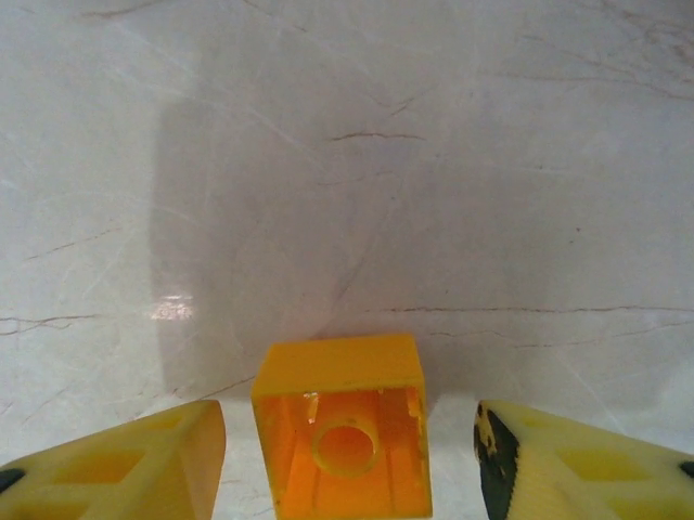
From the lens, the point at column 166, row 222 is about 9.2 cm away.
The range from the camera to the pale table seen at column 325, row 163 is 8.7 cm.
The distance between the lens and the orange brick seen at column 345, row 439 is 9.2 cm.
